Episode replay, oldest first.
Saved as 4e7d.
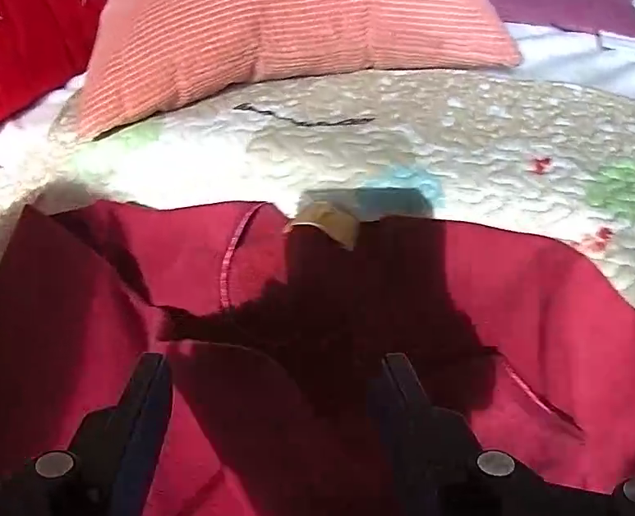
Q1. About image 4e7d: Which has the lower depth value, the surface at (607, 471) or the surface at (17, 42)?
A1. surface at (607, 471)

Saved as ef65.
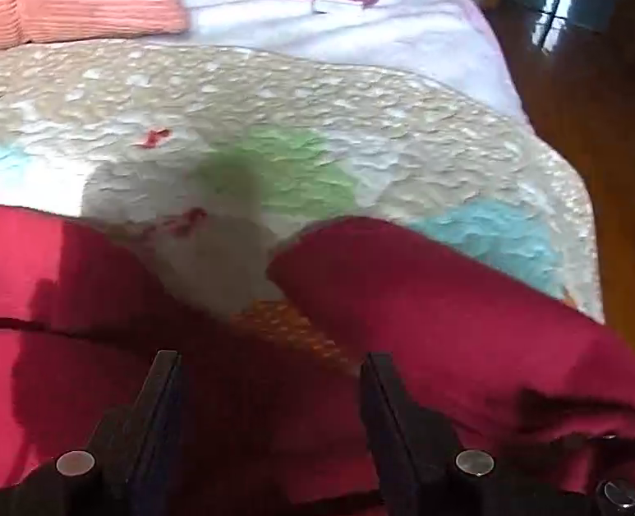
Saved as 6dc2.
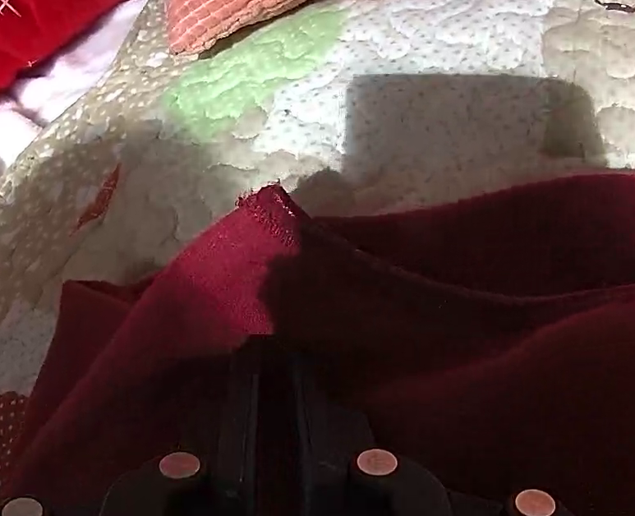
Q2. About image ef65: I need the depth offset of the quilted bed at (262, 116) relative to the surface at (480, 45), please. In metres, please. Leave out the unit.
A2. -0.201

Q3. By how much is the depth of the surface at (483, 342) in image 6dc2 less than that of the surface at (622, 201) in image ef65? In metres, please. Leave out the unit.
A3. 1.339

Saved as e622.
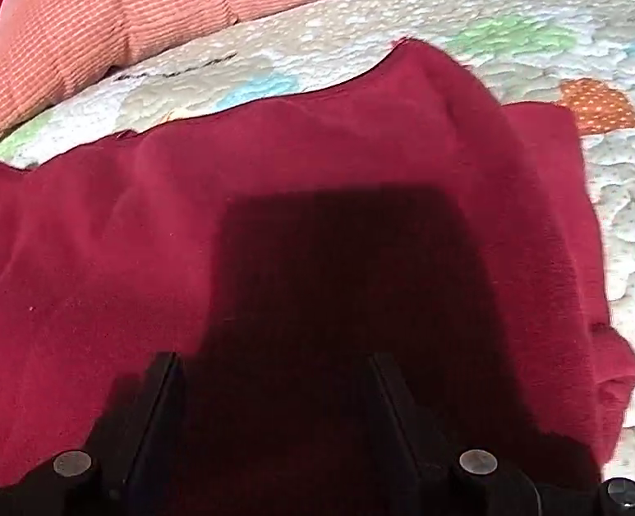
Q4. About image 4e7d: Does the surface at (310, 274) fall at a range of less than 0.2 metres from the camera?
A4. No.

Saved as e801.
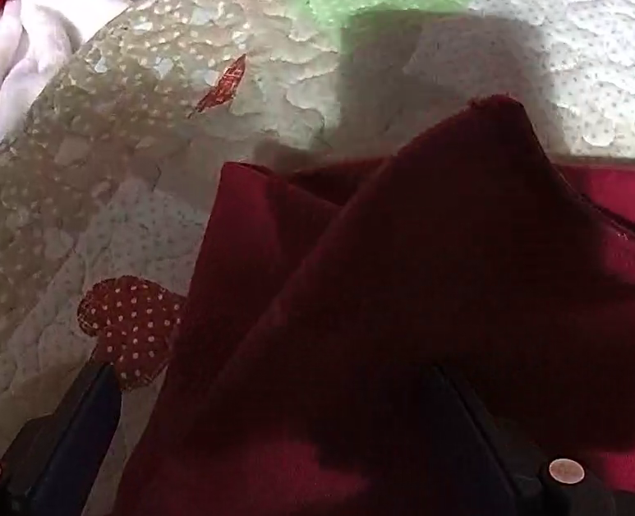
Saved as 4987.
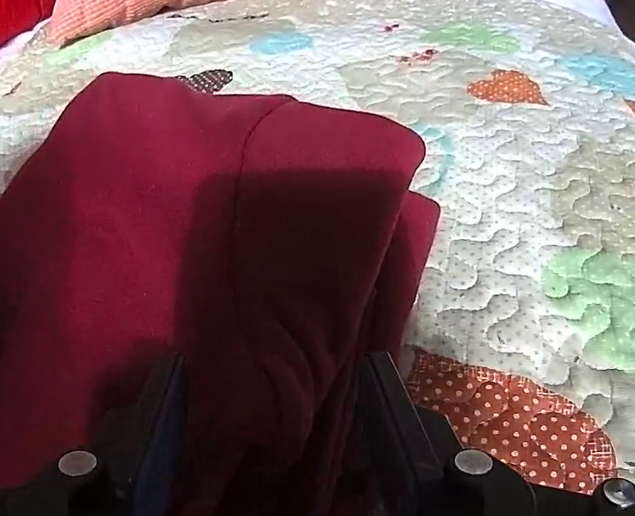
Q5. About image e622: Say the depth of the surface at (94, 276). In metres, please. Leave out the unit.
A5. 0.196

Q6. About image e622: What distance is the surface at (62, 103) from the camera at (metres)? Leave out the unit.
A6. 0.422

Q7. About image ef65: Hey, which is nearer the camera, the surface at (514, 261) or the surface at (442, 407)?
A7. surface at (442, 407)

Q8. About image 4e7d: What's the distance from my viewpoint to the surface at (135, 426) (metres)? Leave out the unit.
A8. 0.086

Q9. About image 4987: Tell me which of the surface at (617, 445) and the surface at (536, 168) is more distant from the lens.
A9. surface at (536, 168)

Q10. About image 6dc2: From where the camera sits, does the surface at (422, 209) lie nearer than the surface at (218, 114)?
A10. Yes.

